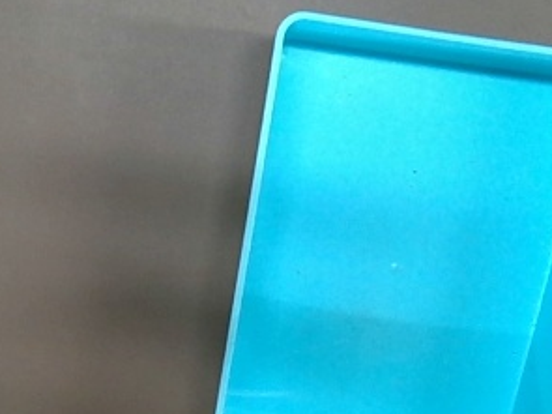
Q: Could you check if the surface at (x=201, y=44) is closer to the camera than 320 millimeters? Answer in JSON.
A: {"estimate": false}
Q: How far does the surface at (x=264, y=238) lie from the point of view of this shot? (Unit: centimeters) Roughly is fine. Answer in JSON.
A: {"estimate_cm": 53}
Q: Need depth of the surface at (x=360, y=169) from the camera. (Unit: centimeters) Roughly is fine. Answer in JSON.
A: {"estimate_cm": 53}
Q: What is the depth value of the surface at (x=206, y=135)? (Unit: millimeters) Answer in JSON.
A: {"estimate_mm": 512}
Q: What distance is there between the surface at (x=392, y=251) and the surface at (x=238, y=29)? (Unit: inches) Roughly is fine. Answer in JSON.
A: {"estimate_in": 8}
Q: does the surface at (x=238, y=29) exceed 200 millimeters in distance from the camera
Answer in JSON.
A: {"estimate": true}
